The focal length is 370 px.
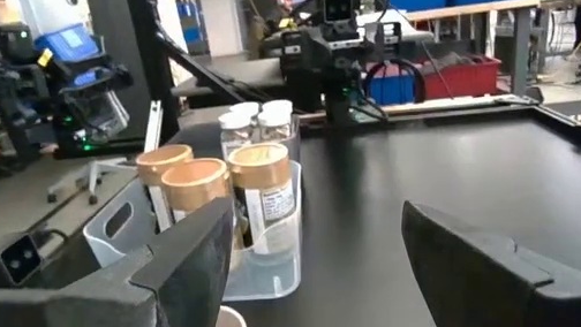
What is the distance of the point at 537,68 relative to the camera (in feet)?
14.813

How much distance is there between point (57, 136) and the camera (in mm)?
813

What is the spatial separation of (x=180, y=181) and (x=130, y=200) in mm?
128

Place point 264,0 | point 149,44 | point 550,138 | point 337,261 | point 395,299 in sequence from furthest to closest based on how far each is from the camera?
point 264,0 → point 149,44 → point 550,138 → point 337,261 → point 395,299

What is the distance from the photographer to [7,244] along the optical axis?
38.2 cm

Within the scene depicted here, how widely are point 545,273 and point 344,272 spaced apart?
0.312 meters

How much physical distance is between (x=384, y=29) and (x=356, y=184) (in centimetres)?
24.6

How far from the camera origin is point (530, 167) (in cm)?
52.5

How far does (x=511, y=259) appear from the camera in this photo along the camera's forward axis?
6.9 cm

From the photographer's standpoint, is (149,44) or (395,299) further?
(149,44)

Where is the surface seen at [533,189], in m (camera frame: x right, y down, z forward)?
(0.304, 0.032, 0.467)

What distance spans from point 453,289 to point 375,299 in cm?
26.3

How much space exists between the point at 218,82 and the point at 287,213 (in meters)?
0.448

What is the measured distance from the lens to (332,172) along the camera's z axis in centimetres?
58.8

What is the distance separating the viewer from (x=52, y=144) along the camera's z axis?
0.800m

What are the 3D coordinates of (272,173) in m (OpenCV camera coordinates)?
(-0.016, 0.009, 0.343)

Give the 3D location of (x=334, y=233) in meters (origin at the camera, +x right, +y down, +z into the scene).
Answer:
(0.051, 0.079, 0.429)

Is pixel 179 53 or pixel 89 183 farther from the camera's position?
pixel 179 53

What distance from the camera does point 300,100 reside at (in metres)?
1.039

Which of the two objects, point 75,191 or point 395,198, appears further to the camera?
point 75,191

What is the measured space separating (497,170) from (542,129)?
21.7cm

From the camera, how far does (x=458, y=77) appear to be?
3.090 metres

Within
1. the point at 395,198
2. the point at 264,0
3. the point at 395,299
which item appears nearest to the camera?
the point at 395,299
